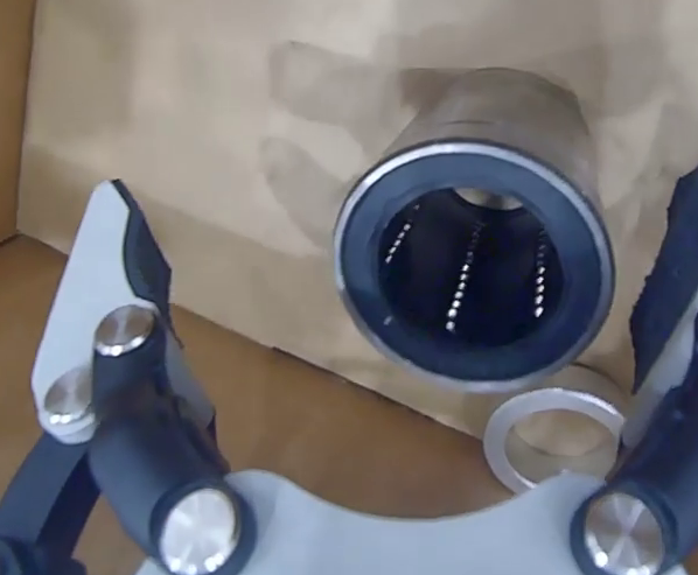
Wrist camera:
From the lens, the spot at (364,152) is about 162 millimetres away.
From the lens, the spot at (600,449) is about 194 millimetres away.
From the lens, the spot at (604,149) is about 139 millimetres away.
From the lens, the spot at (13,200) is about 211 millimetres away.
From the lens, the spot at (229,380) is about 203 millimetres away.
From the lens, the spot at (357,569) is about 63 millimetres away.
